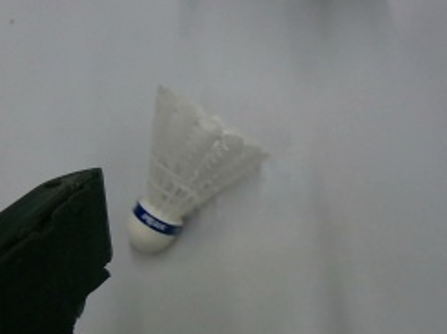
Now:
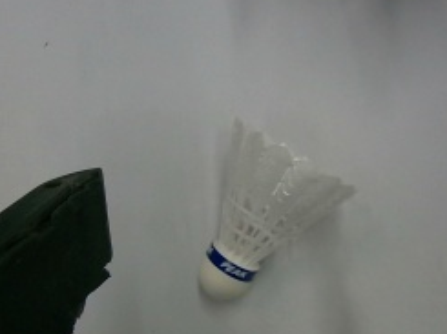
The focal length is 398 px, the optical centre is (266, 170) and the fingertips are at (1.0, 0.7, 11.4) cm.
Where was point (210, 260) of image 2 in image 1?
[136, 213]
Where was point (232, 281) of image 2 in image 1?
[154, 233]
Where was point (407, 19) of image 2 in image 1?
[341, 12]
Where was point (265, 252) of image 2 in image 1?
[186, 208]
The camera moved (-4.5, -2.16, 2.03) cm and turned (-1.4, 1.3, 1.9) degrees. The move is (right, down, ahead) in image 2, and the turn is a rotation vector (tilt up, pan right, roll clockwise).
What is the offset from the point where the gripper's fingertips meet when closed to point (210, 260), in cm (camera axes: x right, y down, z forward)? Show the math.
Same point in image 1: (136, 213)
Lens distortion: small
Without the rotation = (136, 213) rotated by (1.4, -1.3, -1.9) degrees = (128, 208)
Shift in x = 128 - 210 = -82 px
Pixels from centre = 128 - 266 = -138 px
Depth = (focal length · move right - pixels from centre · move ahead) / shift = (398 · (-4.5) - (-138) · 2.03) / (-82) = (-1791 - (-280.14)) / (-82) = -1510.86 / (-82) = 18.4 cm
Right of the camera = (x - centre x) · depth / focal length = (210 - 266) · 18.4 / 398 = -2.6 cm
Down from the camera = (y - centre y) · depth / focal length = (260 - 170) · 18.4 / 398 = 4.2 cm
From the fingertips = (right, down, depth) - fingertips = (-2.6, 4.2, 18.4) - (1.0, 0.7, 11.4) = (-3.6, 3.5, 7.0) cm
If I closed now, would that point be between the fingertips? no
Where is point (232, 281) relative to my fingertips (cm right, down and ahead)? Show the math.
Same point in image 1: (154, 233)
Lens distortion: small
Without the rotation = (154, 233) rotated by (1.4, -1.3, -1.9) degrees = (147, 227)
Shift in x = 147 - 232 = -85 px
Pixels from centre = 147 - 266 = -119 px
Depth = (focal length · move right - pixels from centre · move ahead) / shift = (398 · (-4.5) - (-119) · 2.03) / (-85) = (-1791 - (-241.57)) / (-85) = -1549.43 / (-85) = 18.2 cm
Right of the camera = (x - centre x) · depth / focal length = (232 - 266) · 18.2 / 398 = -1.6 cm
Down from the camera = (y - centre y) · depth / focal length = (281 - 170) · 18.2 / 398 = 5.1 cm
From the fingertips = (right, down, depth) - fingertips = (-1.6, 5.1, 18.2) - (1.0, 0.7, 11.4) = (-2.6, 4.4, 6.8) cm
If I closed now, would that point be between the fingertips? no
